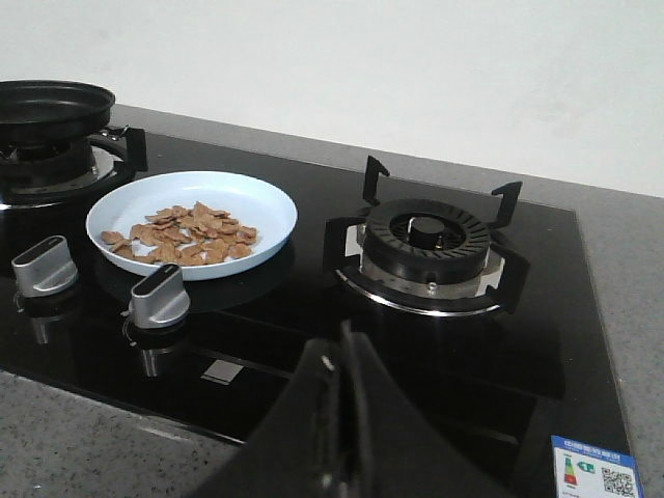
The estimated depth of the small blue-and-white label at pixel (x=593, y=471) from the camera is 28.7 cm.
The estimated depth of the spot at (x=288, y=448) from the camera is 7.2 cm.
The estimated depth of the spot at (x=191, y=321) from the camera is 37.1 cm.
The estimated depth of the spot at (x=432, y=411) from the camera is 31.6 cm.
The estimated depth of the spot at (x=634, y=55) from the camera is 59.4 cm.
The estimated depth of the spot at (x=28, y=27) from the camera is 80.2 cm.
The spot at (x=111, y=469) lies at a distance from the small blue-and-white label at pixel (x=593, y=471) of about 26.3 cm.
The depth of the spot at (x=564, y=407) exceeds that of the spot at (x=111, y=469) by 5.4 cm.
